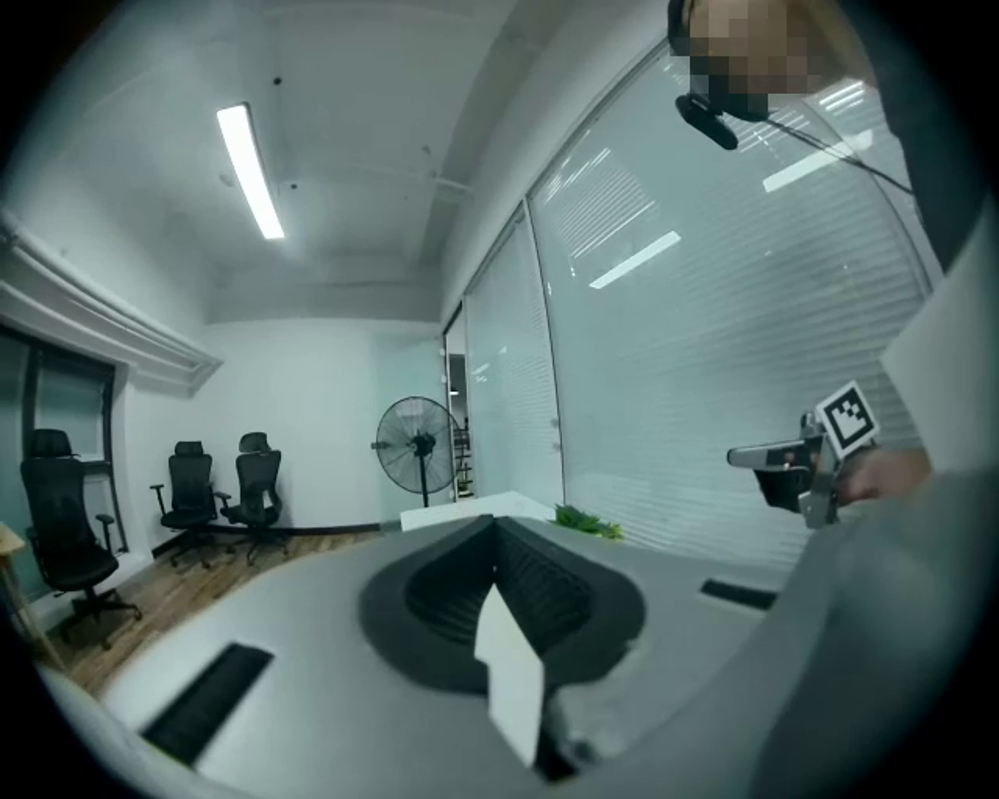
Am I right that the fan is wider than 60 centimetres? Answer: yes
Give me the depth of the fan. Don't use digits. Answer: one hundred seventy-two centimetres
